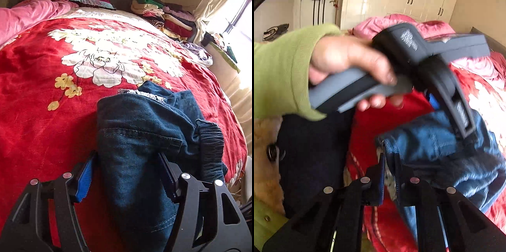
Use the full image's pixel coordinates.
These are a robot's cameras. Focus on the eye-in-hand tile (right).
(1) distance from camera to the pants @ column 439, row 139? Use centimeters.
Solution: Somewhere near 13.1 centimeters.
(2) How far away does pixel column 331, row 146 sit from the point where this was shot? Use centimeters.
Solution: 18.9 centimeters.
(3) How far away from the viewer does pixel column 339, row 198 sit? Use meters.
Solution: Around 0.063 meters.
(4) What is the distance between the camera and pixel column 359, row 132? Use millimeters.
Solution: 197 millimeters.
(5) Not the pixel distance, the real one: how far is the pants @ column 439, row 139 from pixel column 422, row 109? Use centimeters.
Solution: Around 8.9 centimeters.
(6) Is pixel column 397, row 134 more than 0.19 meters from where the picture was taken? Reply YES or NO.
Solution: NO
